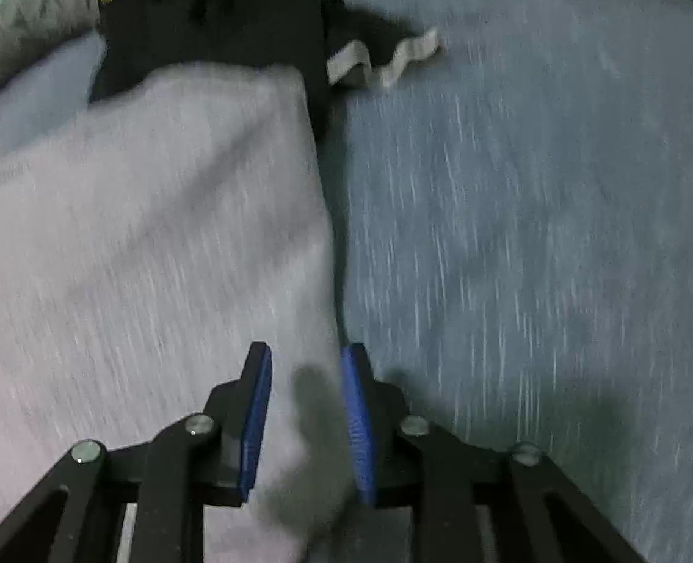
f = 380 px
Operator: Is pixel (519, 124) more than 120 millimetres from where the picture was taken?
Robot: yep
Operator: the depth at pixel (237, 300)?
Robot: 168 millimetres
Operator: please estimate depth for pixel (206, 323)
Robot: 165 millimetres
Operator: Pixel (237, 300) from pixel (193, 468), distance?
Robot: 107 millimetres
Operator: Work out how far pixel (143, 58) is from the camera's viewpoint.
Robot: 293 millimetres
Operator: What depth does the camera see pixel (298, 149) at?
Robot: 190 millimetres
